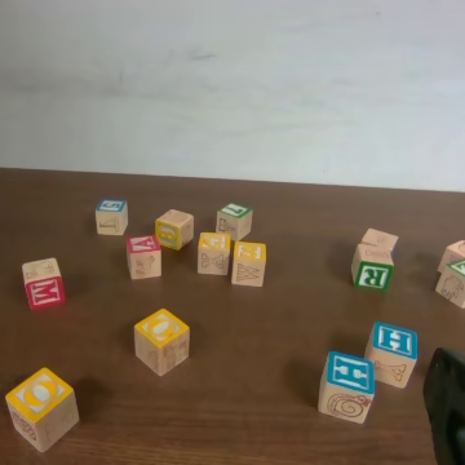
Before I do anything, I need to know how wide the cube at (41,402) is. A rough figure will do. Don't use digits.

Four centimetres.

